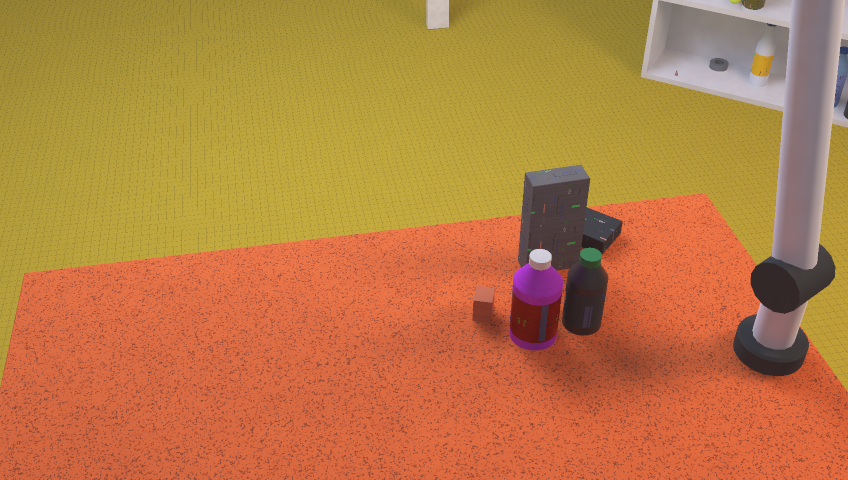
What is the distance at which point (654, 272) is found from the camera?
1.490 metres

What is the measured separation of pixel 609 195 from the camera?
2741 millimetres

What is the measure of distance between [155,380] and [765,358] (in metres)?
0.841

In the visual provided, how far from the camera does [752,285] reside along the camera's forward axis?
1271mm

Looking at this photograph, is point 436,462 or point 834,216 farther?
point 834,216

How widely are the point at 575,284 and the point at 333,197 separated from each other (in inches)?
58.77

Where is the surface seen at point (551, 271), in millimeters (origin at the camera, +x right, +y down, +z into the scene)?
(175, 43, 1299)

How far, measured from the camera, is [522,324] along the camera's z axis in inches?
52.49

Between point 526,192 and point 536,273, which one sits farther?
point 526,192

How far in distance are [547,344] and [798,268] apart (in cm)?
35.3

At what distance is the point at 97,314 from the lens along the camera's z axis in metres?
1.416

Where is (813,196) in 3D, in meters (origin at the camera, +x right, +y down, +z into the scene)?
(0.481, -0.054, 1.170)

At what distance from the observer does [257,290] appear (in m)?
1.457

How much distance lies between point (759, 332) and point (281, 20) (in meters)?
2.700

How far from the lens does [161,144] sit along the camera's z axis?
2951 mm

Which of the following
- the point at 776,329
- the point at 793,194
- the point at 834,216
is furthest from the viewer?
the point at 834,216

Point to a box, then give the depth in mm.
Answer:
[554, 214], 1418 mm

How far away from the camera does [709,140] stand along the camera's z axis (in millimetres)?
2967
